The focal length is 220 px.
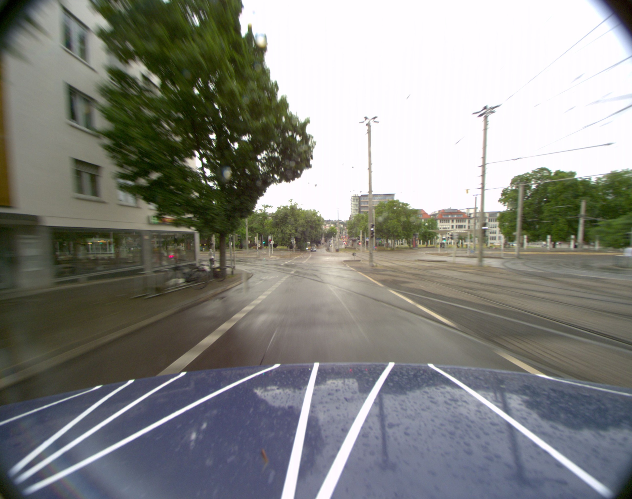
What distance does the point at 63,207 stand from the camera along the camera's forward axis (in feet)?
30.7

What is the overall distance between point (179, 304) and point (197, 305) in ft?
1.54

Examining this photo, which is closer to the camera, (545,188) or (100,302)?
(100,302)

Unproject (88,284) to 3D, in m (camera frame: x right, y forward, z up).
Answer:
(-10.60, 10.30, -1.53)

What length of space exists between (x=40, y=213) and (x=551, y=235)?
298 ft

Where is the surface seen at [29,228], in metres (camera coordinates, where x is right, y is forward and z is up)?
(-10.75, 8.28, 0.87)

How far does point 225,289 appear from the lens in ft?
30.1

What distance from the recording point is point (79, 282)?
9.94 meters

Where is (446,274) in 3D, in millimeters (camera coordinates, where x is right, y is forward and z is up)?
(7009, 12054, -1252)

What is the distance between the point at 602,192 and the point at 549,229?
16.7m

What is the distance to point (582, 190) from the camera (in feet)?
185

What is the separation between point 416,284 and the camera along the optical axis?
8.94 m

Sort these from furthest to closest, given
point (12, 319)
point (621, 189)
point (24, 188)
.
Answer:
point (621, 189) → point (24, 188) → point (12, 319)

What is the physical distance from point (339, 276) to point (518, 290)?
7397 millimetres

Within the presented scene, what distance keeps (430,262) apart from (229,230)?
1887 cm

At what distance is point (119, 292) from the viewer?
8.51m

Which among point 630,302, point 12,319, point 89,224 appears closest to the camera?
point 12,319

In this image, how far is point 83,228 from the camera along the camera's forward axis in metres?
10.1

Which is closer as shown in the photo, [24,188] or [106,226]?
[24,188]

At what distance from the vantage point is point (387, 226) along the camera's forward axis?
62228mm

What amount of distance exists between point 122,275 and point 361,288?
12579 millimetres

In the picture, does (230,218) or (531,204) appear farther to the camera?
(531,204)

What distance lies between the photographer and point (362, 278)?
11156mm
